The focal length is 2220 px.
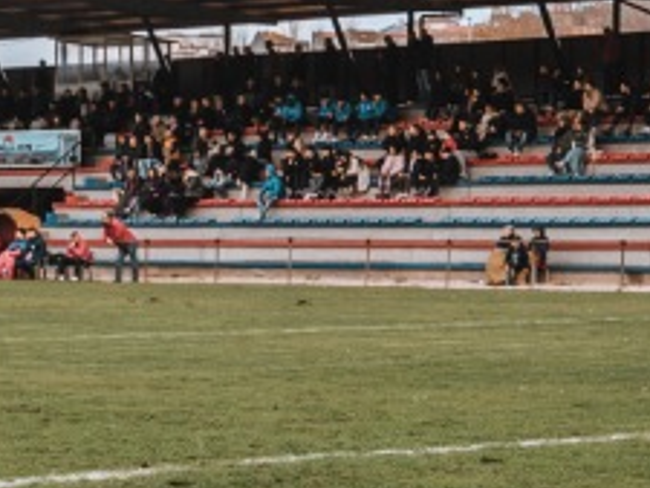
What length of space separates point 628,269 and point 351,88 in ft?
40.8

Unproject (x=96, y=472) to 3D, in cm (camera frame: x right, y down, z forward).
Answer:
(-106, 106, 1024)

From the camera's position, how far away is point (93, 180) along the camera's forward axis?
51477mm

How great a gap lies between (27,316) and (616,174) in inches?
758

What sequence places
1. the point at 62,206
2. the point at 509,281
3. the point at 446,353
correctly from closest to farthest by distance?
the point at 446,353 < the point at 509,281 < the point at 62,206

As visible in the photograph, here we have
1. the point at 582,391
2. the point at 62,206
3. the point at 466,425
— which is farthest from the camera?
the point at 62,206

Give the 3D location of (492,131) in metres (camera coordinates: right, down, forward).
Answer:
(3.50, -2.36, 47.23)

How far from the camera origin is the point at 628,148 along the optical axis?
4554 cm

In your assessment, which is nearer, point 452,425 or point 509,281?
point 452,425

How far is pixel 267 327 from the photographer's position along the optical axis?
81.2 feet

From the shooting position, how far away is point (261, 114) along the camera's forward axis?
5215 centimetres

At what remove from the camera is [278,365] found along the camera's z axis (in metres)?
18.3

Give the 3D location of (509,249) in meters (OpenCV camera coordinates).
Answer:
(3.36, 0.11, 41.01)

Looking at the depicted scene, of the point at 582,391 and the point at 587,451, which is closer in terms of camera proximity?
the point at 587,451

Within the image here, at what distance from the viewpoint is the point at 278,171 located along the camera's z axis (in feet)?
159

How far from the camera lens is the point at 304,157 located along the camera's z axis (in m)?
48.3

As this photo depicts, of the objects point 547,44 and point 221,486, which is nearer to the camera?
point 221,486

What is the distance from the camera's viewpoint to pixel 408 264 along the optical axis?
43746 millimetres

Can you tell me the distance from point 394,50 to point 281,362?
32540mm

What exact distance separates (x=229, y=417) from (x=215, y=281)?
31.4m

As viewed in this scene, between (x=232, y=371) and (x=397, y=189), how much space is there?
95.1ft

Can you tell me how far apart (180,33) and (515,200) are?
1641cm

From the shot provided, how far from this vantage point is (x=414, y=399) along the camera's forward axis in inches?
578
